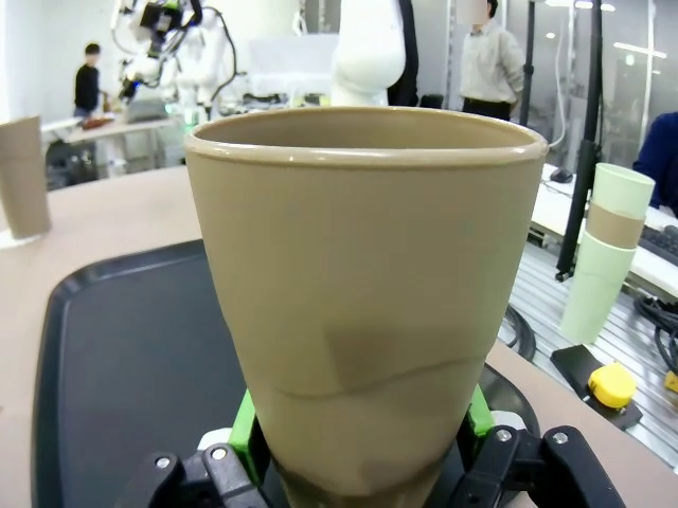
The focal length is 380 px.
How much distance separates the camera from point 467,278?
0.218 feet

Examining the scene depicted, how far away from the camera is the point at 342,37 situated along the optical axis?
0.562 m

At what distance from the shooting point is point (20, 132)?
33.1 centimetres

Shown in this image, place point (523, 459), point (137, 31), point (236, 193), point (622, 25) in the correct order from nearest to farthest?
point (236, 193), point (523, 459), point (137, 31), point (622, 25)

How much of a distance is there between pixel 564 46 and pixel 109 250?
8.870ft

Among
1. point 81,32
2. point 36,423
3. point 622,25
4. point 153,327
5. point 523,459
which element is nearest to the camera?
point 523,459

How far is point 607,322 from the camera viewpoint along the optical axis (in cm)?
51.8

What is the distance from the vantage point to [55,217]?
463 millimetres

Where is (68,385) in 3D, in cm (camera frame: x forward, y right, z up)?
(19.5, -17.5, -8.1)

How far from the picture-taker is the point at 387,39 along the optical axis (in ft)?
1.753

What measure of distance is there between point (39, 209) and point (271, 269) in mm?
513

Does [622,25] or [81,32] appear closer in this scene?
[622,25]

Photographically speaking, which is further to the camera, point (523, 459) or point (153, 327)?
point (153, 327)

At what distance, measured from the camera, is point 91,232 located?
418 millimetres

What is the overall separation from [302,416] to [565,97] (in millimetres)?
2717

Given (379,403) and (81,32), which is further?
(81,32)

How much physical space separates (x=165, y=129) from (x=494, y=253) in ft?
7.060

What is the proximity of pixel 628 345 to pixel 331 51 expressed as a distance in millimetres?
1881

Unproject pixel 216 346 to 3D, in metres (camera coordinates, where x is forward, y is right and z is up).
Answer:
(0.246, -0.083, -0.058)

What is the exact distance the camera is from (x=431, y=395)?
0.081m

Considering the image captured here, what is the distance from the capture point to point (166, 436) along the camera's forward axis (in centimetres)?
17.5

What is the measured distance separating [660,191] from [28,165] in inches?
58.17

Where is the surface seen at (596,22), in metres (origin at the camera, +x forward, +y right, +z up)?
(0.343, 0.327, 0.302)
